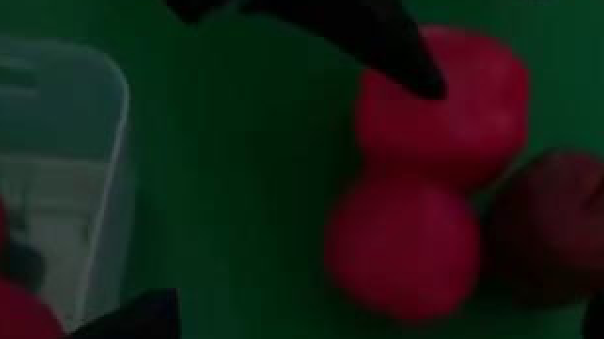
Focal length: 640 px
Input: Let me know the depth of the surface at (x=375, y=145).
Output: 11.0 inches
Input: camera to the surface at (x=397, y=14) distance pls
Output: 8.6 inches
Input: How far are the surface at (x=587, y=128) and the surface at (x=546, y=38) from each other?
Output: 2.6 inches
Input: What's the depth to the surface at (x=234, y=220)?
Output: 12.3 inches
Input: Which one is more distant from the lens: the surface at (x=587, y=128) or the surface at (x=24, y=69)?
Output: the surface at (x=587, y=128)
Input: Distance, the surface at (x=234, y=220) to the surface at (x=397, y=14)?
Output: 5.4 inches
